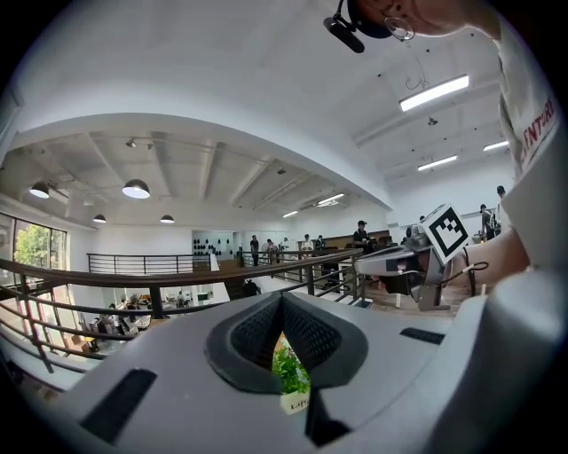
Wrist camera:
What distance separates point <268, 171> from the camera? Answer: About 4111 mm
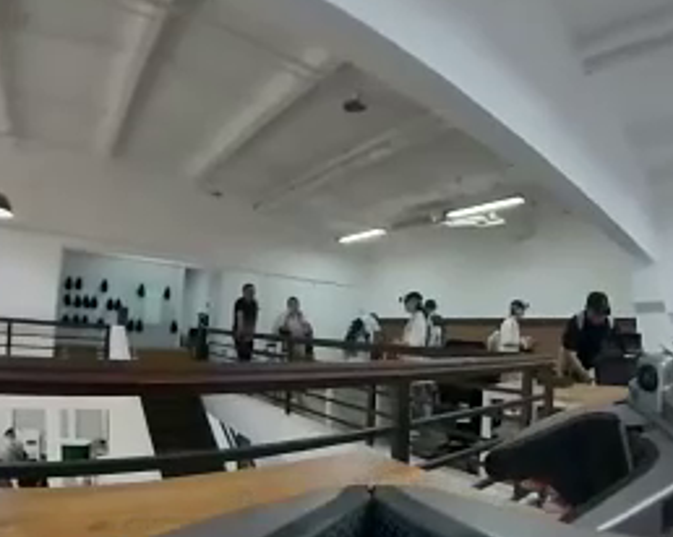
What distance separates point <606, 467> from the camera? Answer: About 203 mm
